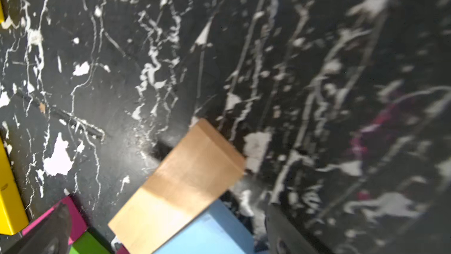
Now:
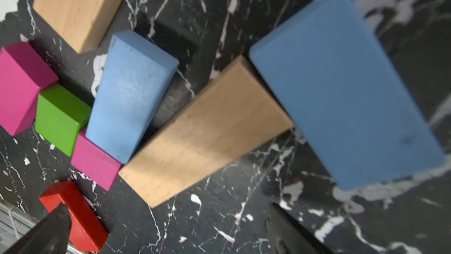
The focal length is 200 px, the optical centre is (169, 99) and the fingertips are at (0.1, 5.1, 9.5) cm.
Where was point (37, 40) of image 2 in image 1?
[76, 197]
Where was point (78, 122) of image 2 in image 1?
out of view
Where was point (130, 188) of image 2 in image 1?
out of view
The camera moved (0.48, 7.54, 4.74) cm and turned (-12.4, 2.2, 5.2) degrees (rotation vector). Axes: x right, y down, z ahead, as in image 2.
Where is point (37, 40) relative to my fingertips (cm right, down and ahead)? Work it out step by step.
Match in image 1: (76, 197)
Lens distortion: small, but non-square pixels can throw off triangulation
Depth by eye ≈ 11.9 cm
Right of the camera ≈ -7.8 cm
Down from the camera ≈ -3.3 cm
Offset = (right, down, depth) − fingertips = (-7.8, -3.3, 11.9) − (0.1, 5.1, 9.5) = (-7.9, -8.4, 2.4) cm
Would the fingertips close on that exact spot? no
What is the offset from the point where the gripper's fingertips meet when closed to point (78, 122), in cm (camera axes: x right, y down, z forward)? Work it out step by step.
Match in image 1: out of view, so can't triangulate
Depth by eye ≈ 11.5 cm
Right of the camera = (x − centre x) × depth / focal length = (78 − 169) × 11.5 / 200 = -5.2 cm
Down from the camera = (y − centre y) × depth / focal length = (122 − 99) × 11.5 / 200 = 1.3 cm
Offset = (right, down, depth) − fingertips = (-5.2, 1.3, 11.5) − (0.1, 5.1, 9.5) = (-5.3, -3.8, 2.0) cm
Would the fingertips close on that exact spot? no
